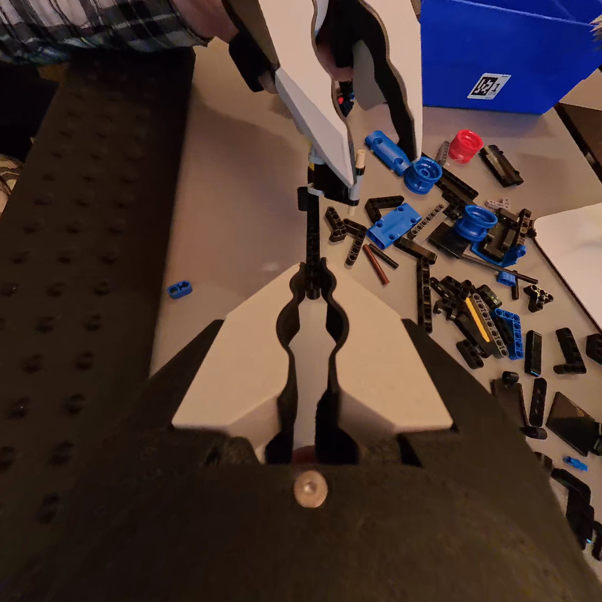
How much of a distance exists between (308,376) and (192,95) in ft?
0.972

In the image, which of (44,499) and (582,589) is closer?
(582,589)

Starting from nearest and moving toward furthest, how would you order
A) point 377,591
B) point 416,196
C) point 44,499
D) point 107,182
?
point 377,591
point 44,499
point 107,182
point 416,196

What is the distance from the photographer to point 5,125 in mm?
349

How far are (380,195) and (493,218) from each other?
105 mm

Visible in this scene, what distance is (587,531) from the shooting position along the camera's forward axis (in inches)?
6.99

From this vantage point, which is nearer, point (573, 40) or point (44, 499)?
point (44, 499)

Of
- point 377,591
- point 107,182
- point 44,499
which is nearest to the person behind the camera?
point 377,591

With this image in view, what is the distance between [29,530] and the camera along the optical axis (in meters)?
0.133

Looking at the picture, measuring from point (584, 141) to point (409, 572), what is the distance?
1.908ft

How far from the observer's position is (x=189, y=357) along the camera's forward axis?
8.2 centimetres

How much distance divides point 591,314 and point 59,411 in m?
0.407

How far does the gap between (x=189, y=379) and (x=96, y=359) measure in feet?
0.399

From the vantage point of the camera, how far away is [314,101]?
0.442 feet

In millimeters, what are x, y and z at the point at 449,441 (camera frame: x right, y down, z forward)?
(32, 30, 60)

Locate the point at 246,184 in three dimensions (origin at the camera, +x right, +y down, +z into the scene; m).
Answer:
(-0.048, -0.105, 0.252)

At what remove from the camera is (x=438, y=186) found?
291 millimetres

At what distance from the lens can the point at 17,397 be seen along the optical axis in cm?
15.1

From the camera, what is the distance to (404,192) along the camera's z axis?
28.1 centimetres

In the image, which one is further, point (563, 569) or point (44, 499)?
point (44, 499)

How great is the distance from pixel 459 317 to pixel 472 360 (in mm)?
35

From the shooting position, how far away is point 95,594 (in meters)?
0.041

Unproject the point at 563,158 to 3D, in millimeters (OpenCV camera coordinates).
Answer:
(348, -190, 352)
